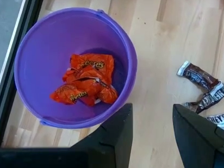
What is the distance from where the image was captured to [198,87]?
293 millimetres

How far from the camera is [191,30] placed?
304 millimetres

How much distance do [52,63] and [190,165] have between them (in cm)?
25.8

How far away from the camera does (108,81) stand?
30.5cm

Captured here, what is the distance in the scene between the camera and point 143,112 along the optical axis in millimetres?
310

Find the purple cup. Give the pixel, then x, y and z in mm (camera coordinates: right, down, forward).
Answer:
(43, 62), at (-97, -31, 270)

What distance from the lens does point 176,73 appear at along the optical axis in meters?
0.302

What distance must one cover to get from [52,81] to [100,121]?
0.125 metres

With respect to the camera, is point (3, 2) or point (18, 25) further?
point (3, 2)

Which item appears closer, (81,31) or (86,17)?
(86,17)

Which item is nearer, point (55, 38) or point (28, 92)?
point (28, 92)

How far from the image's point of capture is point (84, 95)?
0.283m

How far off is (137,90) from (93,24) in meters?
0.136

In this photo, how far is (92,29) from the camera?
0.877 ft

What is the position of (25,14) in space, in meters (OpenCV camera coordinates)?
(-0.160, -0.130, 0.351)

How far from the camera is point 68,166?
0.124 feet

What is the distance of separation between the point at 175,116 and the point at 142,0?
29.3cm

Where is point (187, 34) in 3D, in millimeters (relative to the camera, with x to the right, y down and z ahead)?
(138, -90, 305)
